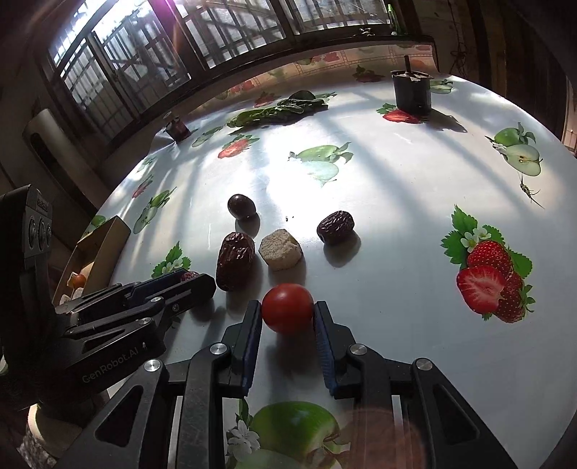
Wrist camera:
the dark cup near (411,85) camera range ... 20.3 cm
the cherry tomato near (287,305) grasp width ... 2.7 cm
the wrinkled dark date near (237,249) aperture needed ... 2.5 cm
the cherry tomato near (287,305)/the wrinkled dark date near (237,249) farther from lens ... the wrinkled dark date
